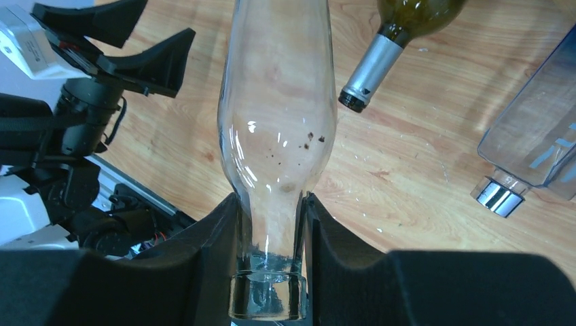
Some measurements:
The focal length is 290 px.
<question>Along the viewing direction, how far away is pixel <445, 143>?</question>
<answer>Somewhere near 32.6 centimeters.</answer>
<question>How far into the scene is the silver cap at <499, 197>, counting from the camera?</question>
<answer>Depth: 24.3 centimeters.</answer>
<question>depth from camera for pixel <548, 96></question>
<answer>23.2 centimeters from the camera.</answer>
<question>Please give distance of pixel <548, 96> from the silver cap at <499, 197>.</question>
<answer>Straight line: 8.8 centimeters.</answer>
